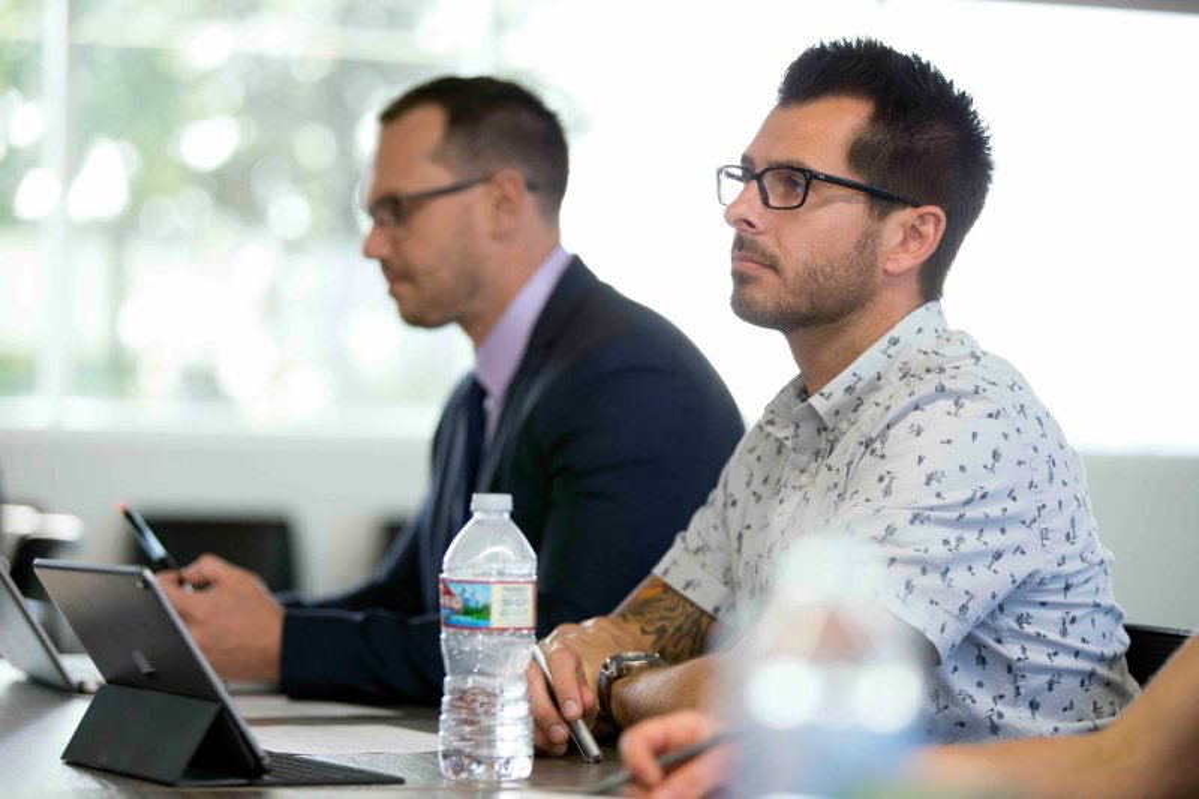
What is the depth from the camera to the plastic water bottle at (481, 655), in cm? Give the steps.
Edges: (490, 492), (486, 782)
Physical size across the view: about 22.0 cm
Size in pixels = sqrt((490 - 486)^2 + (782 - 492)^2) = 290 px
Focal length: about 4080 px
Depth = focal length * physical size / size in pixels = 4080 * 22.0 / 290 = 309.5 cm
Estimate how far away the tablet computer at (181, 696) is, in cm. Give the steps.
Edges: (35, 564), (401, 782)
Physical size across the view: about 30.9 cm
Size in pixels = sqrt((401 - 35)^2 + (782 - 564)^2) = 426 px
Depth = focal length * physical size / size in pixels = 4080 * 30.9 / 426 = 295.9 cm
